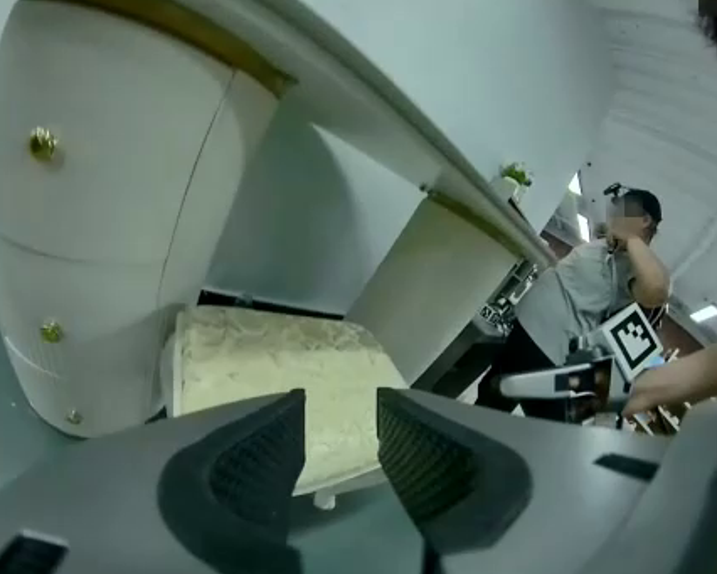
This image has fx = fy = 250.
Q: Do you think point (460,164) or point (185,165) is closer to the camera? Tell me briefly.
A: Point (185,165), it seems.
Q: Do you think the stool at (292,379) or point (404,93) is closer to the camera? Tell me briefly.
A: Point (404,93), it seems.
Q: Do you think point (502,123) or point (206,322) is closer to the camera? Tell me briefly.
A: Point (206,322), it seems.
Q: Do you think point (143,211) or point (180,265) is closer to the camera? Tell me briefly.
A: Point (143,211), it seems.
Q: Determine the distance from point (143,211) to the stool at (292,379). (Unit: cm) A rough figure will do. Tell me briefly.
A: About 25 cm, straight-line.
